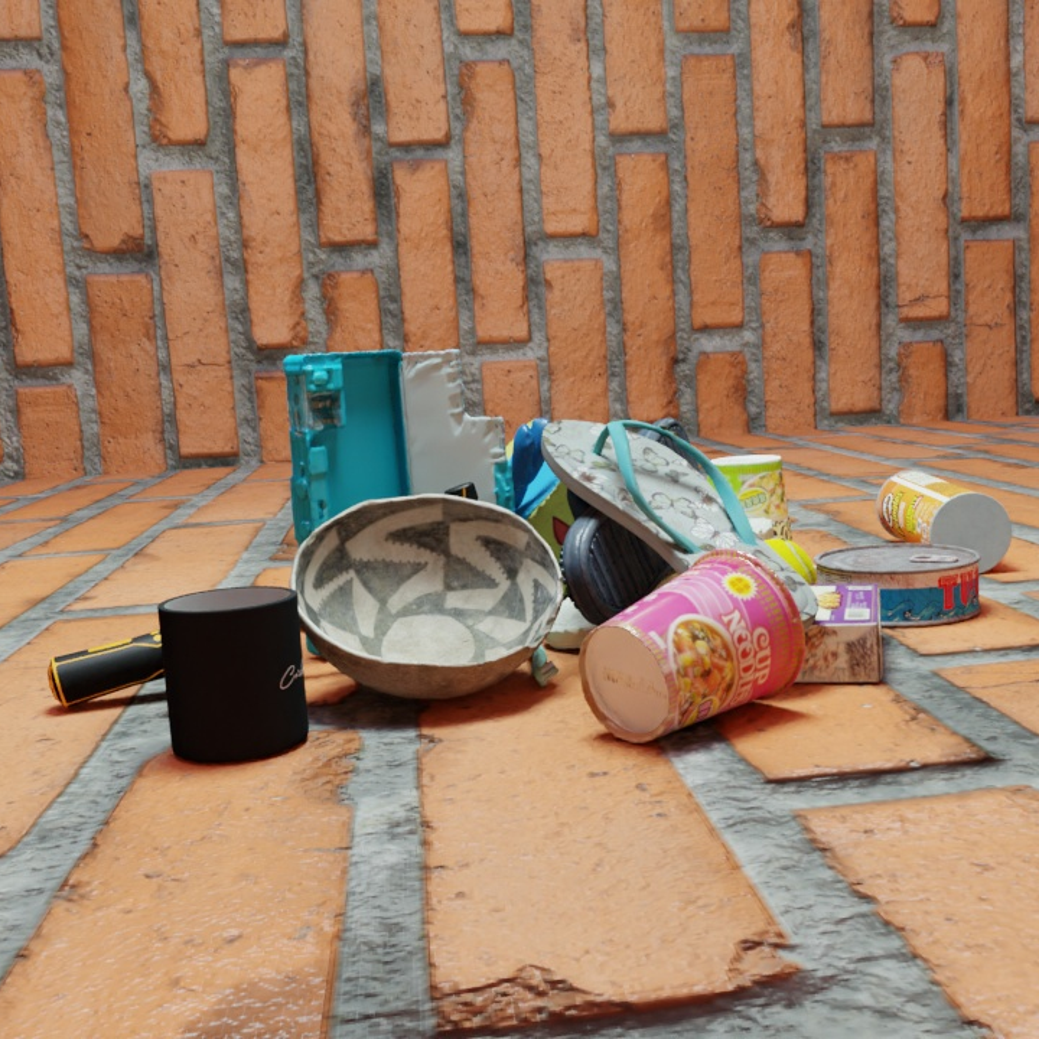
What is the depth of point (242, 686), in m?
0.75
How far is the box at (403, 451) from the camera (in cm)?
100.8
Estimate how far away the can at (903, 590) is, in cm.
105.5
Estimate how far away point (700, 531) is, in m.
0.88
